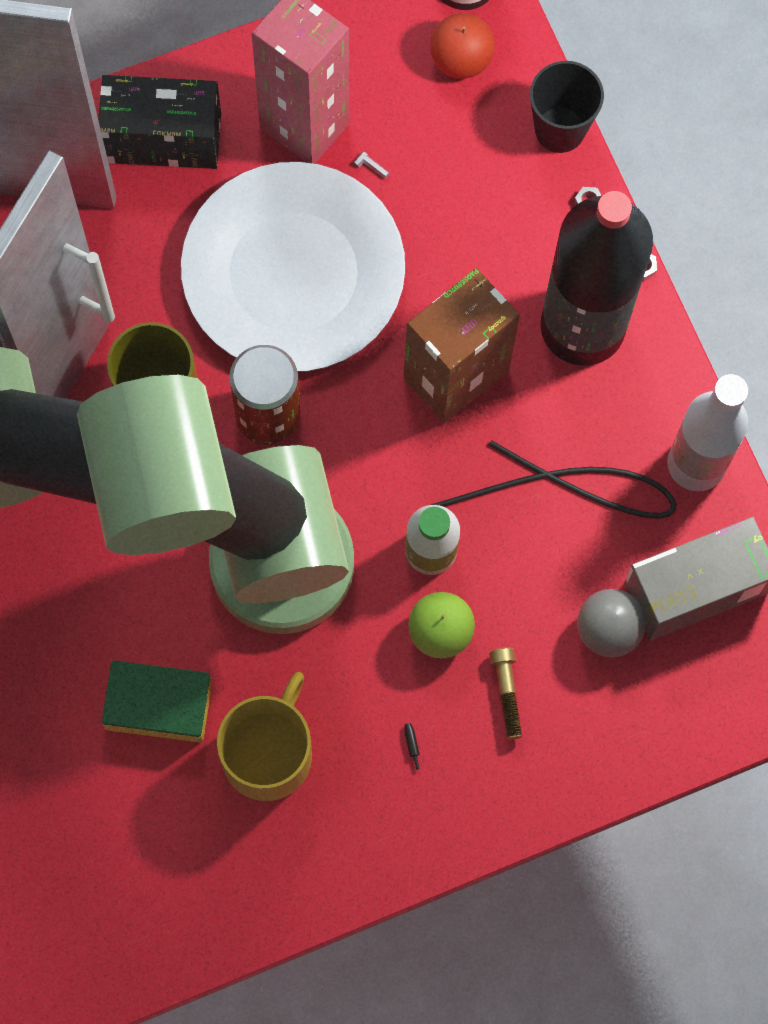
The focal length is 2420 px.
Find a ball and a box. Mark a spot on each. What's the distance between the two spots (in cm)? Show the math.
Ball: at (611, 623), depth ≈ 233.0 cm
Box: at (160, 121), depth ≈ 245.1 cm
Gap in the image plane ≈ 67.1 cm
Depth gap = 245.1 − 233.0 = 12.1 cm
Straight-line distance = √(gap in the image plane² + depth gap²) = √(67.1² + 12.1²) = 68.2 cm
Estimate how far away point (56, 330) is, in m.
2.304
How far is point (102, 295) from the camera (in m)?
2.266
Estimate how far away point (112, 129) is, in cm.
244.8
